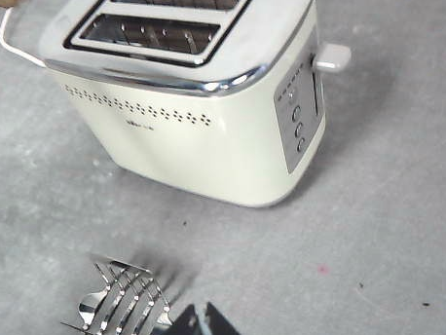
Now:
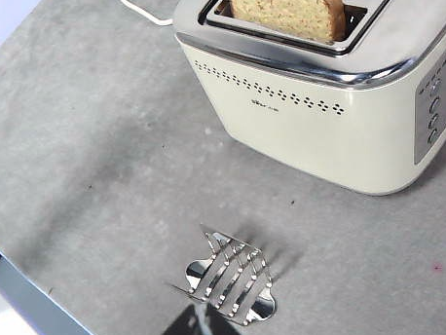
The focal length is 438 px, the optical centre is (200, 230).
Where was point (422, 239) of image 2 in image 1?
[306, 244]
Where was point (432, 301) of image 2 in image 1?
[322, 302]
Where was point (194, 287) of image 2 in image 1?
[88, 323]
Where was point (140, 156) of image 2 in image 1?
[26, 194]
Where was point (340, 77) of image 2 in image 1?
[202, 86]
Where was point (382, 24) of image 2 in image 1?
[234, 37]
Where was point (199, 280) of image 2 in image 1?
[93, 315]
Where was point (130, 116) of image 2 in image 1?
[14, 155]
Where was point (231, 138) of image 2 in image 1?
[119, 167]
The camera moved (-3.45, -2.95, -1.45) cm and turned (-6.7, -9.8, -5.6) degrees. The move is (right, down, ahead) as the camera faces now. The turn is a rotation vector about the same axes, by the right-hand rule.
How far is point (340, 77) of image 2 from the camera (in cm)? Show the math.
Same point in image 1: (202, 86)
Lens distortion: small
With the camera's turn undone = (202, 86) rotated by (6.7, 9.8, 5.6) degrees = (297, 28)
Disparity in y = 28 - 77 = -49 px
Pixels from centre = 28 - 230 = -202 px
Depth = (focal length * move down - pixels from centre * move ahead) / disparity = (438 * (-2.95) - (-202) * (-1.45)) / (-49) = (-1292.1 - 292.9) / (-49) = -1585 / (-49) = 32.3 cm
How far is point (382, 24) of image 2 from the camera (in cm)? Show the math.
Same point in image 1: (234, 37)
Lens distortion: small
With the camera's turn undone = (234, 37) rotated by (6.7, 9.8, 5.6) degrees = (339, -27)
Disparity in y = -27 - 24 = -51 px
Pixels from centre = -27 - 230 = -257 px
Depth = (focal length * move down - pixels from centre * move ahead) / disparity = (438 * (-2.95) - (-257) * (-1.45)) / (-51) = (-1292.1 - 372.65) / (-51) = -1664.75 / (-51) = 32.6 cm
